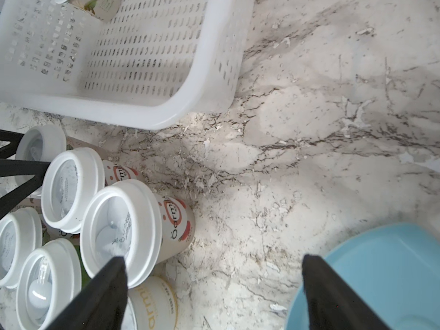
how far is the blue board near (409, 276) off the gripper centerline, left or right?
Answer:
Right by 4.7 inches.
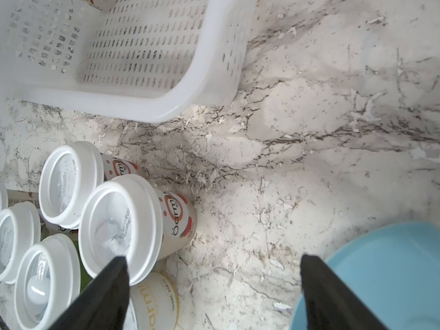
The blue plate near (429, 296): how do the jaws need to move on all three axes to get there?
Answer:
Right by 4.8 inches; down by 2.1 inches; forward by 1.0 inches.
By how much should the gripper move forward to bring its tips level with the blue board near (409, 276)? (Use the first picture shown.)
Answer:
1.4 inches.
